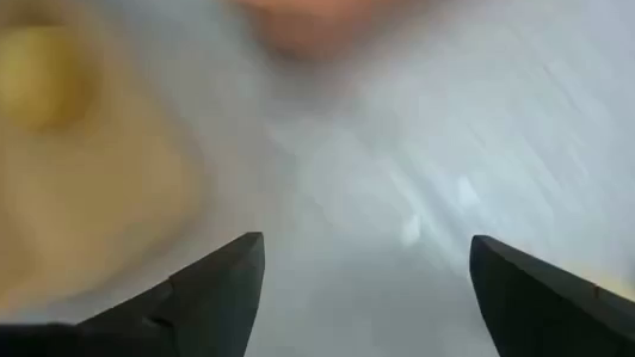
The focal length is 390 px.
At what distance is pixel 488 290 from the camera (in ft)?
0.307

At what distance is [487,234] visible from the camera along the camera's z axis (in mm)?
209

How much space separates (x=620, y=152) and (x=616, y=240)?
0.158ft

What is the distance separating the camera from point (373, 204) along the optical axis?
225mm

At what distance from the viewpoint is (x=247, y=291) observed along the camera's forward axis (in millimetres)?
90

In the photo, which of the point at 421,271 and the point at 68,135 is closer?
the point at 421,271

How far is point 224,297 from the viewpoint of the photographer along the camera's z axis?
0.254ft

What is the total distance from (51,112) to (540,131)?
31.7 cm

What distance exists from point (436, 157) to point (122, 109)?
0.212 metres

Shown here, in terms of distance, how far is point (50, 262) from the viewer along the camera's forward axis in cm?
25.9

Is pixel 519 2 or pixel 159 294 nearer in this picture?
pixel 159 294

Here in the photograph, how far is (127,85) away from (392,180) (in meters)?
0.195

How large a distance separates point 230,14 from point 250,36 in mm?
23

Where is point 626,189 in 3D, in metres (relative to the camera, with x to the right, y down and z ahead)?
(0.166, 0.006, 0.199)

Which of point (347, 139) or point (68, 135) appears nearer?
point (347, 139)

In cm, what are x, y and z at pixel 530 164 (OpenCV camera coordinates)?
(11.9, -0.8, 21.1)

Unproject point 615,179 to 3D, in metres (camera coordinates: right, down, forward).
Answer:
(0.161, 0.001, 0.201)

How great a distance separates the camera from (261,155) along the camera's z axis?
0.244 m

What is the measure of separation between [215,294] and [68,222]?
0.239 meters

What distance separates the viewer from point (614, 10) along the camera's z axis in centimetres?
21.6

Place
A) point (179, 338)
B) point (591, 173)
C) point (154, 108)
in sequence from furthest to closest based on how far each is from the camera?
1. point (154, 108)
2. point (591, 173)
3. point (179, 338)

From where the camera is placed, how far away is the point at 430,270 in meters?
0.212

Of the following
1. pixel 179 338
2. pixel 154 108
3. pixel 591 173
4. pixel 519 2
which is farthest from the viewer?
pixel 154 108
